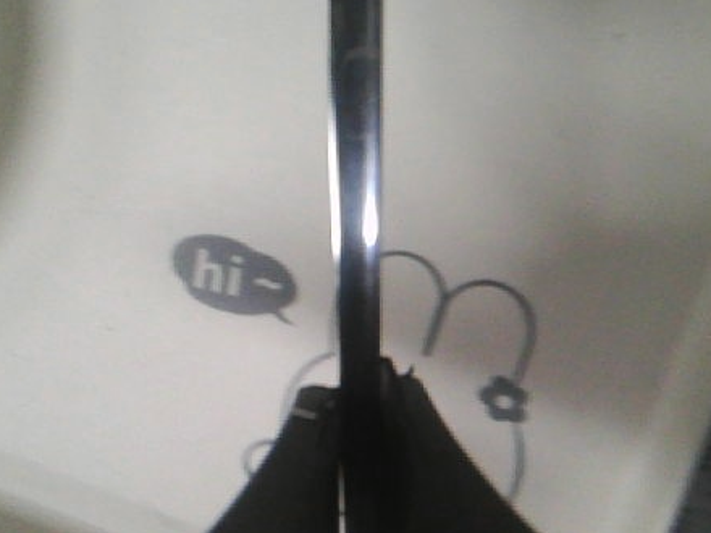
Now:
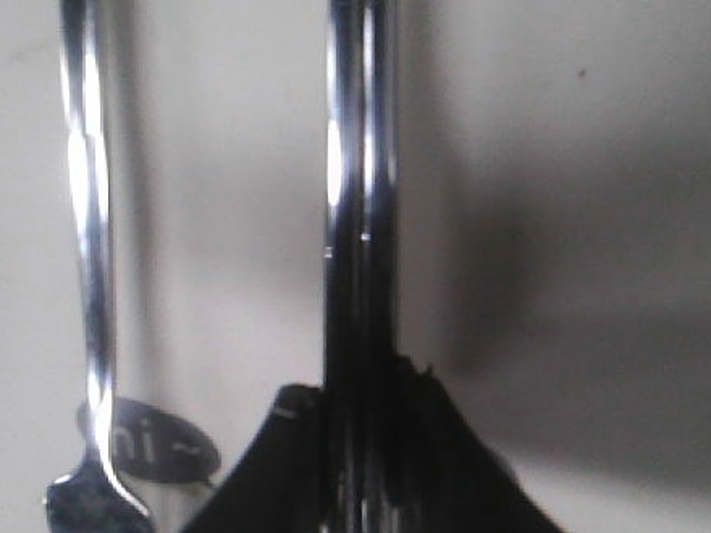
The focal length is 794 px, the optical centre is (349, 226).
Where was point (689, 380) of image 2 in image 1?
[659, 239]
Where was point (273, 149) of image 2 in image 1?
[404, 48]
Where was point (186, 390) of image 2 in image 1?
[282, 232]
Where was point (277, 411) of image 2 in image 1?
on the gripper
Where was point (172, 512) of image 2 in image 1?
[238, 341]
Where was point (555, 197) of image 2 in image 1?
[594, 105]
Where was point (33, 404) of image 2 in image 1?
[132, 239]
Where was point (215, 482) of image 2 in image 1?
[287, 313]
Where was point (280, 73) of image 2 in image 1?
out of view
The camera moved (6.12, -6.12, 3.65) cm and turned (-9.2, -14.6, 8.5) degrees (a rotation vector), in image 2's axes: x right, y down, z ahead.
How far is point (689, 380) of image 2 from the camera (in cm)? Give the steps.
Match in image 1: (659, 239)
Lens distortion: small
With the camera's turn undone = (659, 239) rotated by (9.2, 14.6, -8.5) degrees = (920, 32)
Disparity in y = 32 − 380 = -348 px
Pixels from centre = 32 − 226 = -194 px
Depth = (focal length × move down − pixels from centre × move ahead) ÷ disparity = (794 × (-6.12) − (-194) × 3.65) ÷ (-348) = (-4859.28 − (-708.1)) ÷ (-348) = -4151.18 ÷ (-348) = 11.9 cm
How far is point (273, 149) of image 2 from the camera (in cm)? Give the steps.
Match in image 1: (404, 48)
Lens distortion: small
With the camera's turn undone = (404, 48) rotated by (9.2, 14.6, -8.5) degrees = (583, -128)
Disparity in x = 583 − 273 = 310 px
Pixels from centre = 583 − 349 = 234 px
Depth = (focal length × move right − pixels from centre × move ahead) ÷ disparity = (794 × 6.12 − 234 × 3.65) ÷ 310 = (4859.28 − 854.1) ÷ 310 = 4005.18 ÷ 310 = 12.9 cm
